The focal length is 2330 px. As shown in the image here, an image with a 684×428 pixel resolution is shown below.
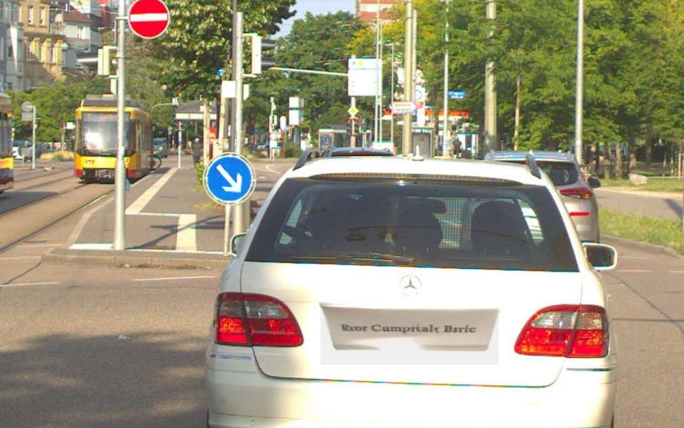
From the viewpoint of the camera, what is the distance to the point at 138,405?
13.6 meters

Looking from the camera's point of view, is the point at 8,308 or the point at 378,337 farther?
the point at 8,308

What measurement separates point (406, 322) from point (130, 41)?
24095 mm

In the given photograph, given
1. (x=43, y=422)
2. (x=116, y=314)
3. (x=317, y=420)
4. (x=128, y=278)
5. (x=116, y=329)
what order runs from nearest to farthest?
(x=317, y=420) < (x=43, y=422) < (x=116, y=329) < (x=116, y=314) < (x=128, y=278)

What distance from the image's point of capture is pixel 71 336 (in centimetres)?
1810

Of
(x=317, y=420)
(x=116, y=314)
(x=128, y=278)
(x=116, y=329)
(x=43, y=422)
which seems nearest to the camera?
(x=317, y=420)

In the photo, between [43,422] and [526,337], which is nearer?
[526,337]

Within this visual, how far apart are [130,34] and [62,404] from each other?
66.7 feet

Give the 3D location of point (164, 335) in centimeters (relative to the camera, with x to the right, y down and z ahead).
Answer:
(-141, 96, 1848)

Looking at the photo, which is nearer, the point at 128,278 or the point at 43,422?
the point at 43,422

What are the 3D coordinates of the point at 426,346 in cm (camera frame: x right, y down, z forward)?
(33, 51, 915)

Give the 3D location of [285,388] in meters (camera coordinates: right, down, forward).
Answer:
(-0.22, 0.67, 9.09)

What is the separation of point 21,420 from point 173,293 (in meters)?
11.3

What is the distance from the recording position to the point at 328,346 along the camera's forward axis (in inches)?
359

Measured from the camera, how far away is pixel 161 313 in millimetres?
21016

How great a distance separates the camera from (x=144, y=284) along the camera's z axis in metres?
25.2

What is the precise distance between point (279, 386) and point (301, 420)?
0.17 meters

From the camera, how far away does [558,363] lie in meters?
9.12

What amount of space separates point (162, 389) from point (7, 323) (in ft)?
17.2

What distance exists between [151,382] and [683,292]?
12.9 m

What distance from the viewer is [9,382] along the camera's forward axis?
1469 centimetres

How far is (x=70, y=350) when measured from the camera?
55.4 feet

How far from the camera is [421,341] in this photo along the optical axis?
30.3 feet
